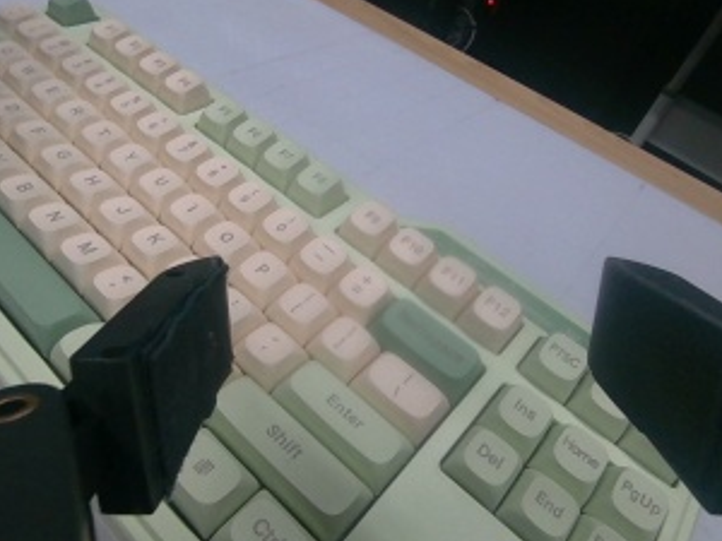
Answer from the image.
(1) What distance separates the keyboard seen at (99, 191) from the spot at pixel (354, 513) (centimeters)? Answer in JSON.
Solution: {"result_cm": 14.0}
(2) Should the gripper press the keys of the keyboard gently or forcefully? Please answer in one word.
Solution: Gently
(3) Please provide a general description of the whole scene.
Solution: A keyboard with cream and green keys rests on a pale surface with a wood-coloured edge. Two dark gripper fingers extend into the view from the left and right sides. The background beyond the surface is dark.
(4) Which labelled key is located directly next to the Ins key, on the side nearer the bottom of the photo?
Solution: The Del key is directly next to the Ins key on that side.
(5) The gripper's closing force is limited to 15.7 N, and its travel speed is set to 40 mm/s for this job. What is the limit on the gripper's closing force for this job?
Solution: The gripper's closing force is limited to 15.7 N.
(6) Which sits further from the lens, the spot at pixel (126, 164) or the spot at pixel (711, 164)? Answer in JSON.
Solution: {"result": "spot at pixel (711, 164)"}
